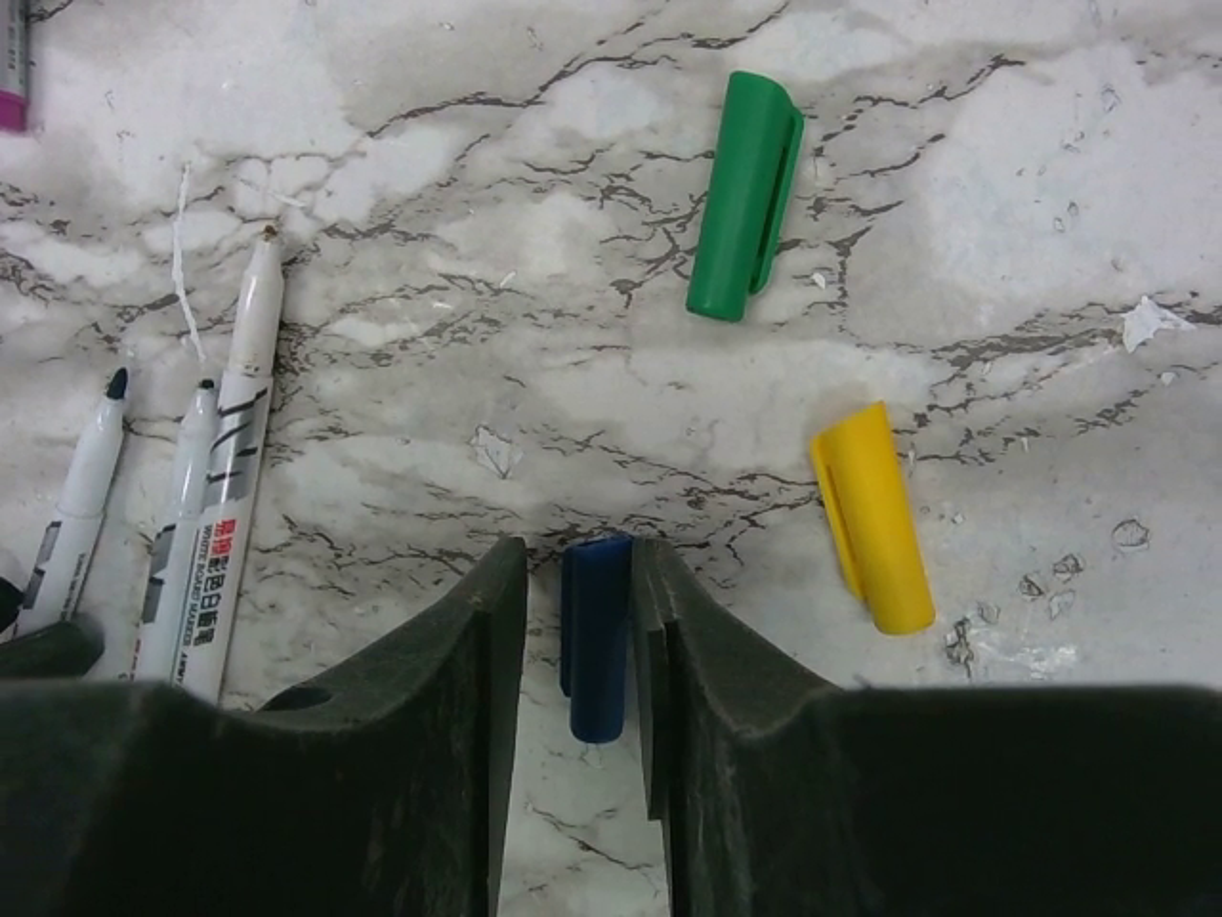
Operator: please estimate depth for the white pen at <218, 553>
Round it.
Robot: about 16 cm
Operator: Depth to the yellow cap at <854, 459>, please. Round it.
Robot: about 13 cm
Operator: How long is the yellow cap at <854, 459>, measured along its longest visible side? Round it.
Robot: about 4 cm
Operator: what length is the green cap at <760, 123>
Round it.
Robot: about 4 cm
